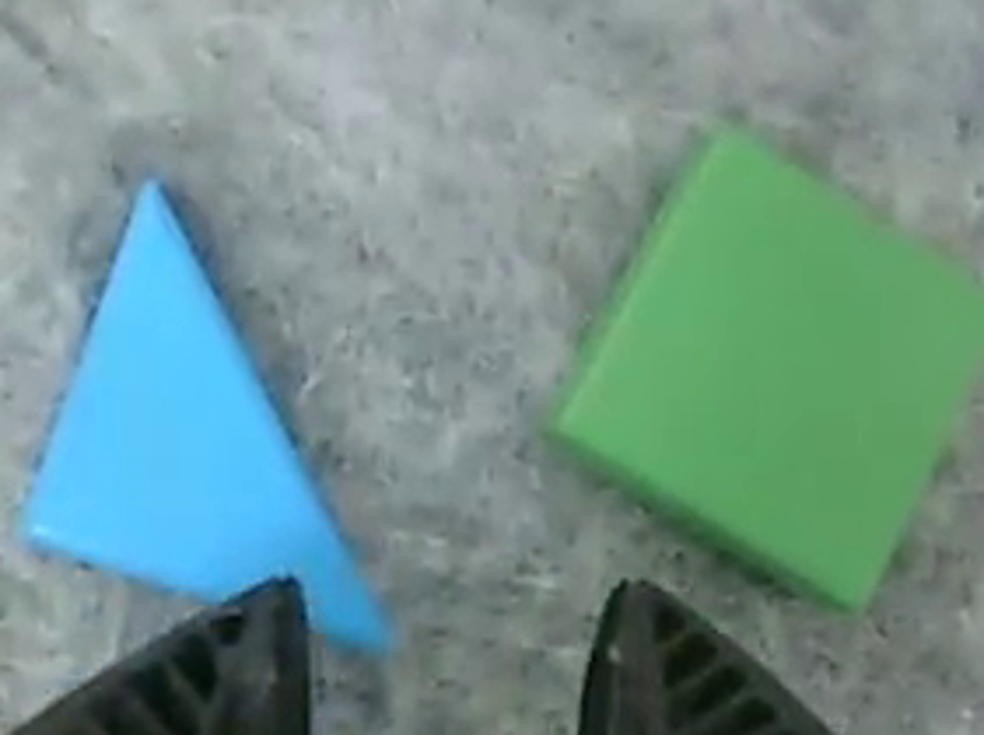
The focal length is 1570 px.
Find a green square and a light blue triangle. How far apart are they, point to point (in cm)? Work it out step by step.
Green square: at (779, 369), depth ≈ 15.3 cm
Light blue triangle: at (180, 435), depth ≈ 14.2 cm
Offset in the image plane ≈ 5.7 cm
Depth offset = 15.3 − 14.2 = 1.1 cm
Straight-line distance = √(offset in the image plane² + depth offset²) = √(5.7² + 1.1²) = 5.8 cm
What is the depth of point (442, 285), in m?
0.157
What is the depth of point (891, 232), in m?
0.158
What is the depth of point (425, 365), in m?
0.156
